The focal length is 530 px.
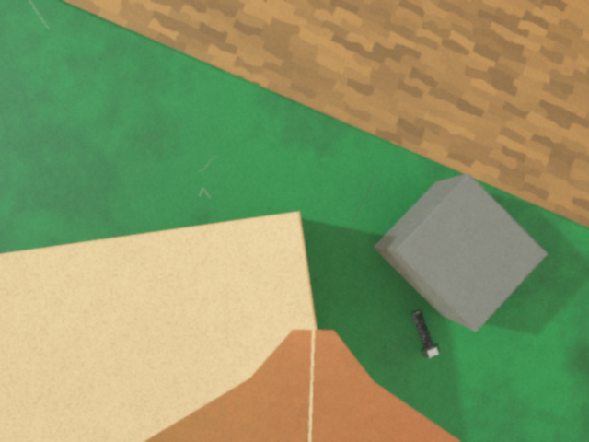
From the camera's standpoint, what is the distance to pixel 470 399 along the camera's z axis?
289mm

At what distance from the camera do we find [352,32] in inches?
48.59

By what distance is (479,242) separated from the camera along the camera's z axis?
23.9 centimetres

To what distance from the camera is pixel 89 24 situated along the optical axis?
282 millimetres

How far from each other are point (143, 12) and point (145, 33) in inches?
1.90

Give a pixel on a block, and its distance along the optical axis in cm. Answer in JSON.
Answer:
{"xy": [461, 250], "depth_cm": 23.9}

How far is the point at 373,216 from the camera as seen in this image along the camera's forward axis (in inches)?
11.34

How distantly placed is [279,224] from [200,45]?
1102 millimetres

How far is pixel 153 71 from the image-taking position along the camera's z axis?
11.14 inches

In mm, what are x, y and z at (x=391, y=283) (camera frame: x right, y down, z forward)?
(54, 34, 288)

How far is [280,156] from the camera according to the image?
28.6 cm

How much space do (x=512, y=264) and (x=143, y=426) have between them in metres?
0.173

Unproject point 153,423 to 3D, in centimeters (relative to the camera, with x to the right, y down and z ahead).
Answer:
(-5.4, 7.8, 20.6)

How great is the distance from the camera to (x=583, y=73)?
49.75 inches

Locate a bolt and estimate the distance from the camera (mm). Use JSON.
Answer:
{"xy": [424, 336], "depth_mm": 281}

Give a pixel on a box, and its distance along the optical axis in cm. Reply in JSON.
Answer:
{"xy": [111, 331], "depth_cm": 20.6}

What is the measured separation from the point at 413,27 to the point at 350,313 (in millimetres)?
1114
